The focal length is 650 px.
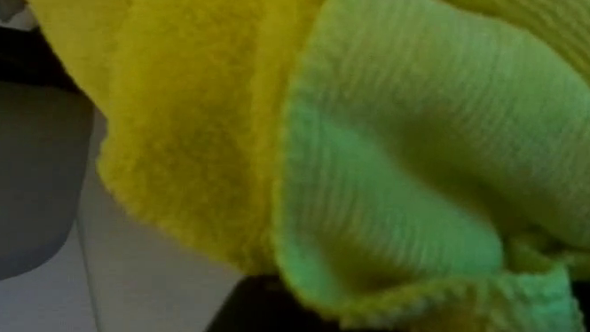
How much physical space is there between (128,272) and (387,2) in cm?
108.1

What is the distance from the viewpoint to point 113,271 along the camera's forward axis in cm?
114.3

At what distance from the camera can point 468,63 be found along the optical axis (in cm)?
9.8

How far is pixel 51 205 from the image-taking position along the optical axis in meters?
1.212

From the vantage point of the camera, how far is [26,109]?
3.775 feet

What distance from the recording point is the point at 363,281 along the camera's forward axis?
0.367 feet

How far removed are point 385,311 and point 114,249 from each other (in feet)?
3.571

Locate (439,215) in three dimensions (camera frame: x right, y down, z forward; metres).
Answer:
(0.025, 0.008, 0.109)

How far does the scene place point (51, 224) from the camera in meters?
1.215

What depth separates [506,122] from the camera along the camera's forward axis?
101 millimetres

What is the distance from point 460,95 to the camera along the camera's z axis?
0.098 m

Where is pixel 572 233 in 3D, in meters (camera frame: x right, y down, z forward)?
(0.051, 0.012, 0.114)

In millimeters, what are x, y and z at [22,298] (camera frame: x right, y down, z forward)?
(-426, 211, 1099)

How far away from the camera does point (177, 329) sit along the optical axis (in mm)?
1058

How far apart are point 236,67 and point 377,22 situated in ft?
0.090
